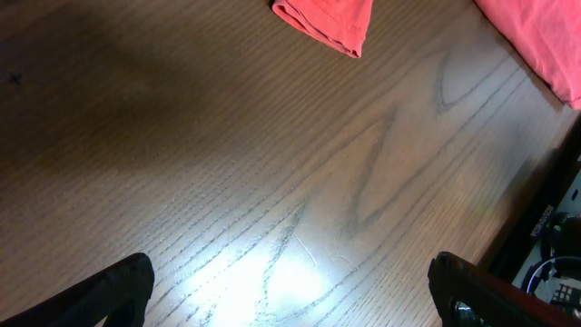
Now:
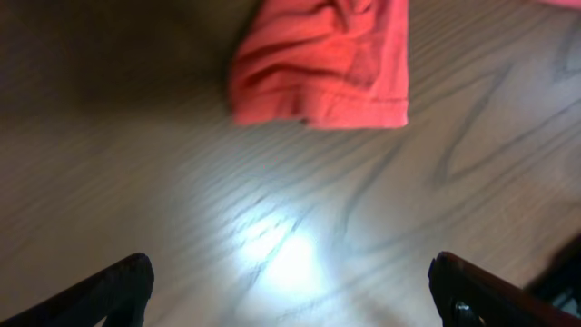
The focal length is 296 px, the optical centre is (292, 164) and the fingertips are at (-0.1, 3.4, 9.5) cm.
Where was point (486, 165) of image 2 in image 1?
[394, 204]
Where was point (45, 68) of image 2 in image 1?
out of view
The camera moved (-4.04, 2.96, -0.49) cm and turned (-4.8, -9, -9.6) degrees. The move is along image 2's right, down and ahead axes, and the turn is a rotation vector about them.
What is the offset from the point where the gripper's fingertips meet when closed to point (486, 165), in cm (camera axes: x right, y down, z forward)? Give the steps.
Match in image 1: (394, 204)
Lens distortion: small
Without the rotation = (394, 204) rotated by (4.8, 9, 9.6) degrees = (441, 202)
Shift in x = 441 - 486 = -45 px
Pixels from centre = 441 - 292 = 149 px
Depth = (focal length * move right - pixels from centre * move ahead) / shift = (296 * (-4.04) - 149 * (-0.49)) / (-45) = (-1195.84 - (-73.01)) / (-45) = -1122.83 / (-45) = 25.0 cm
Right of the camera ≈ 16.5 cm
Down from the camera ≈ 0.2 cm
Offset = (right, down, depth) - fingertips = (16.5, 0.2, 25.0) - (-0.1, 3.4, 9.5) = (16.6, -3.2, 15.5) cm
Between the fingers? no
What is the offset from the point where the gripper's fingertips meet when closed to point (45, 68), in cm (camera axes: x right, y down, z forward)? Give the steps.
Match in image 1: out of view, so can't triangulate
Estimated depth ≈ 15.4 cm
Right of the camera = (x - centre x) * depth / focal length = (45 - 292) * 15.4 / 296 = -12.9 cm
Down from the camera = (y - centre y) * depth / focal length = (68 - 164) * 15.4 / 296 = -5.0 cm
Offset = (right, down, depth) - fingertips = (-12.9, -5.0, 15.4) - (-0.1, 3.4, 9.5) = (-12.8, -8.4, 5.9) cm
Between the fingers? no
